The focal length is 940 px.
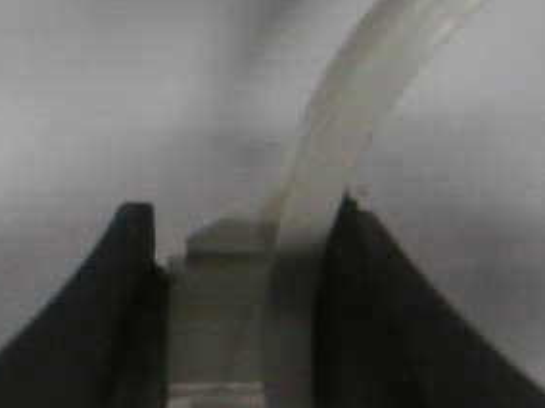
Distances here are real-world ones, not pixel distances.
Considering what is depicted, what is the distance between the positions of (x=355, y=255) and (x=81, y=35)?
7.3 cm

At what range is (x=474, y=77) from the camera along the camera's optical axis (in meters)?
0.174

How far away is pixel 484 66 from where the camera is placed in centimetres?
17.4

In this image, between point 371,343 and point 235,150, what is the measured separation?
7.5 cm

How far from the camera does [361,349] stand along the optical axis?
10.3 cm

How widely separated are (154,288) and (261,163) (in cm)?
6.2

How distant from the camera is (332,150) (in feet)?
0.378

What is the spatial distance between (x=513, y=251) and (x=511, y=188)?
0.040 ft

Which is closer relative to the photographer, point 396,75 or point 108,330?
point 108,330

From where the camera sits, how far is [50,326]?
93 millimetres

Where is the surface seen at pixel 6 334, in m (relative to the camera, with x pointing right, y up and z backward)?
(-0.046, -0.022, -0.168)

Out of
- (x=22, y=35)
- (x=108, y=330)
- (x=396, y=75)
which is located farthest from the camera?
(x=22, y=35)

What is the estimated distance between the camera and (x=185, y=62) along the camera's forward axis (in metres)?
0.163

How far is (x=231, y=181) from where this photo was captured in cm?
16.9

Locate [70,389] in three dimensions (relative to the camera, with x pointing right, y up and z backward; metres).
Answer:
(-0.017, -0.015, -0.080)

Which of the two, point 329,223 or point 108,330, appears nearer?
point 108,330

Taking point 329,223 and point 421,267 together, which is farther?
point 421,267

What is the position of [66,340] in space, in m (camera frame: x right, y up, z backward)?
(-0.019, -0.012, -0.090)

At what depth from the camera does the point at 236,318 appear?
0.403 ft

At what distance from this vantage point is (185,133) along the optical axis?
0.544ft

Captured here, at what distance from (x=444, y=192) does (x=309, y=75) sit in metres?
0.034

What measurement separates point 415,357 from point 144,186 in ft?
0.288

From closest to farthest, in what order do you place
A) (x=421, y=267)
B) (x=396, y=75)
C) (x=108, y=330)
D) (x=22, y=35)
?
(x=108, y=330), (x=396, y=75), (x=22, y=35), (x=421, y=267)
